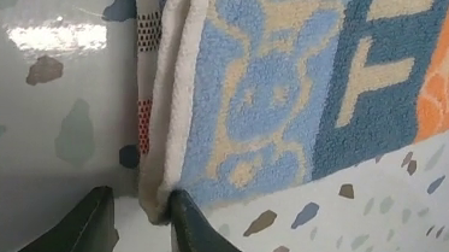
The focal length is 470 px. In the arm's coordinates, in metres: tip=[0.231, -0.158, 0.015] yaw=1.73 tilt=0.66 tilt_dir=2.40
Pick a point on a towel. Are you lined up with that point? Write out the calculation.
Towel: at (314, 44)
Going straight down, the gripper lands at: (139, 197)
Error right in the image ~ 0.061 m
Error up in the image ~ 0.044 m
Image right, in the arm's axes = (cos(yaw), sin(yaw)) = (cos(1.73), sin(1.73)) = (-0.159, 0.987)
Image up, in the arm's axes = (-sin(yaw), cos(yaw)) = (-0.987, -0.159)
Move = error right * image right + error up * image up = 0.061 * (-0.159, 0.987) + 0.044 * (-0.987, -0.159) = (-0.053, 0.053) m
Goal = tip + move = (0.231, -0.158) + (-0.053, 0.053) = (0.178, -0.105) m
Distance to move = sqrt((-0.053)**2 + 0.053**2) = 0.075 m
Lined up (within 0.02 m)? 0.075 >= 0.02, so no
